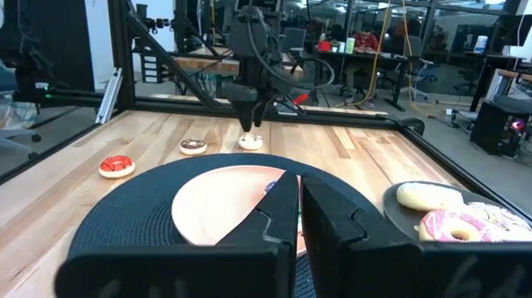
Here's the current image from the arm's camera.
Estimate the left/right move needed to align the gripper with the cream donut at (423, 196). Use inches. Just the number. Use signs: + is right. 7
From the wrist cam's point of view, where is the pink plate at (219, 197) relative to the gripper's aim, horizontally and vertically, in inches? Just the number. Count right and down as positive. -4, 6
Check the distance from my fingertips to the red-iced donut at (117, 166). Use inches. Just the number. 16
Tell me whether the hand should shift up or down, as the wrist camera sees it, to point at the cream donut at (423, 196). down
